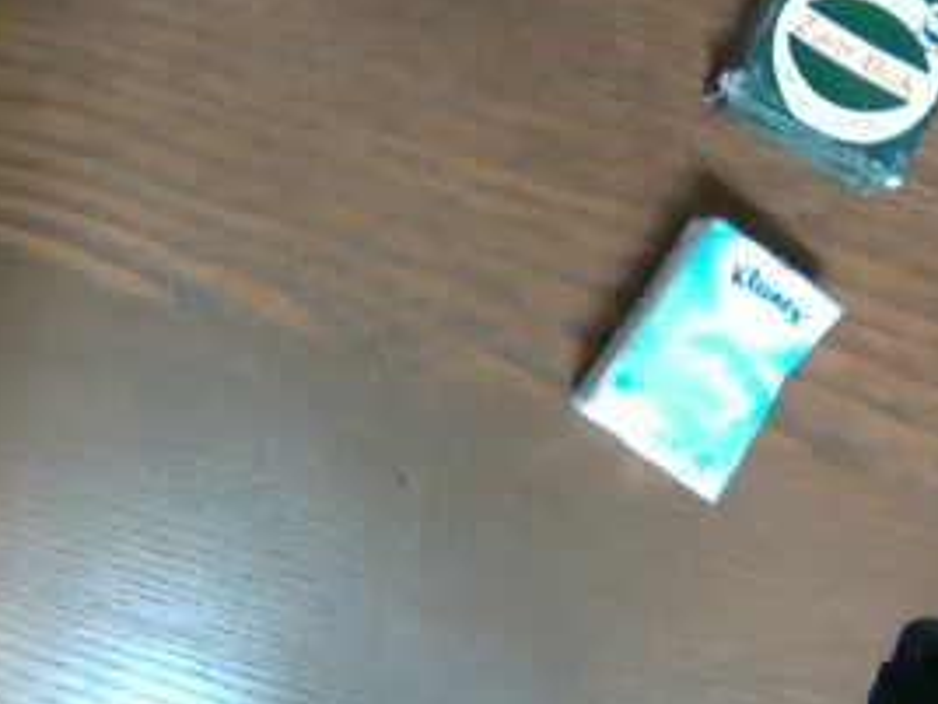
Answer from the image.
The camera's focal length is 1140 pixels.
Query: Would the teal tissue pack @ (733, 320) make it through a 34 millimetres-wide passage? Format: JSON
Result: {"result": false}
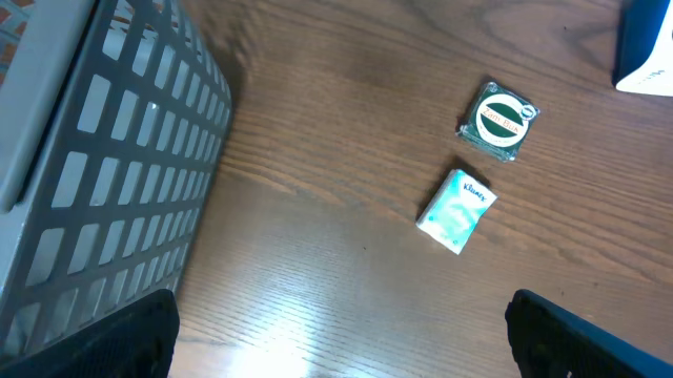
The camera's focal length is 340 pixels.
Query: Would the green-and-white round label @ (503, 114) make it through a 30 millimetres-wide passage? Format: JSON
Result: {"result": false}
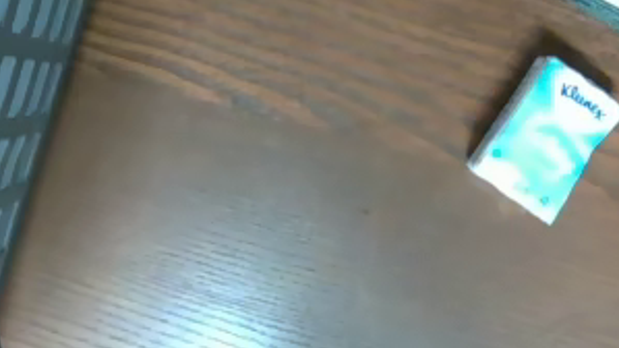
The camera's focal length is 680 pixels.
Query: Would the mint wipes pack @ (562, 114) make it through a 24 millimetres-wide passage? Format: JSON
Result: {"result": false}
